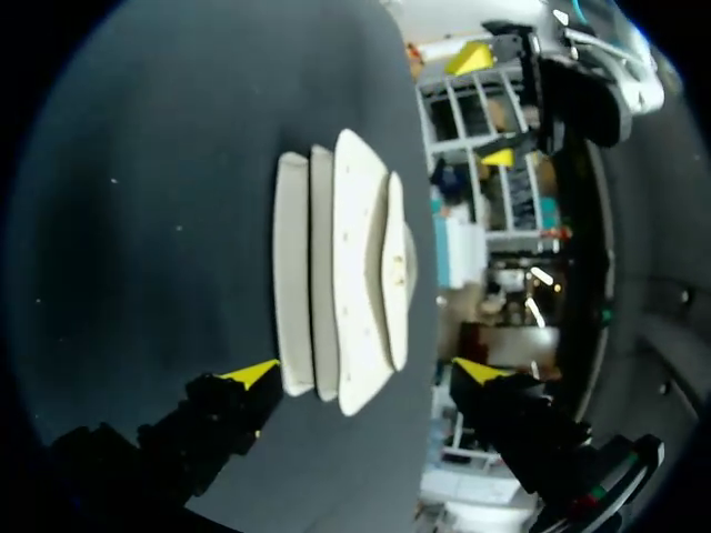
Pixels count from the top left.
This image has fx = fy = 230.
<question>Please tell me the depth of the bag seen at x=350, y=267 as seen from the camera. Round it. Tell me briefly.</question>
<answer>The distance from the camera to the bag seen at x=350, y=267 is 15 centimetres.</answer>
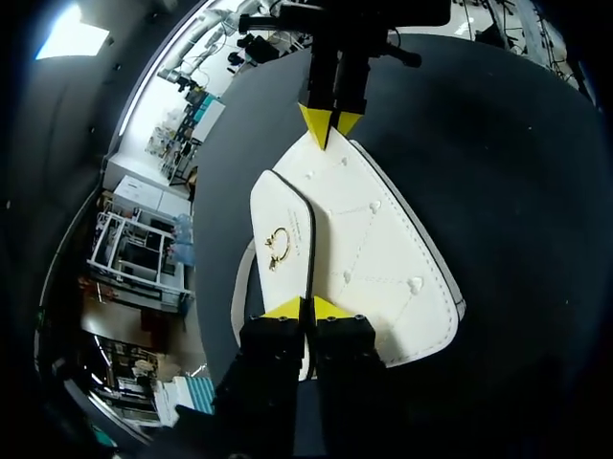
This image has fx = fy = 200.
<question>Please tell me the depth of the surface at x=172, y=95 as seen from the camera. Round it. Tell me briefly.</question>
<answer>The distance from the camera to the surface at x=172, y=95 is 322 centimetres.</answer>
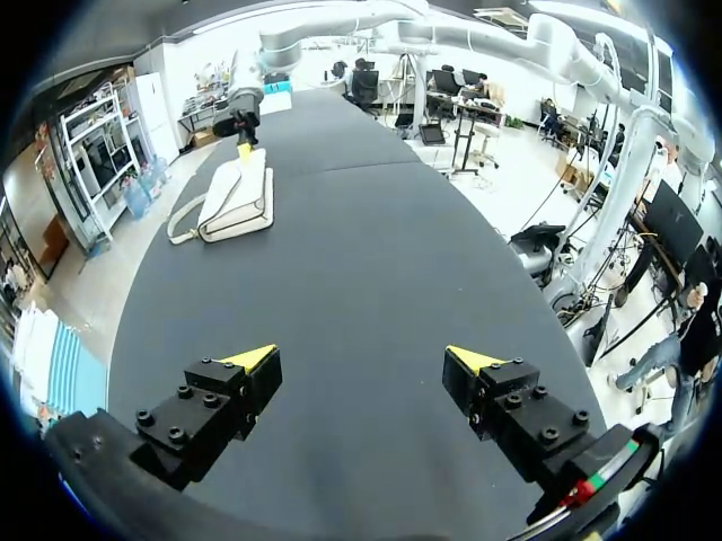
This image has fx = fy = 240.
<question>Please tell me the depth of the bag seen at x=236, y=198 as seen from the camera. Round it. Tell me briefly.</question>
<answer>The distance from the camera to the bag seen at x=236, y=198 is 35 centimetres.</answer>
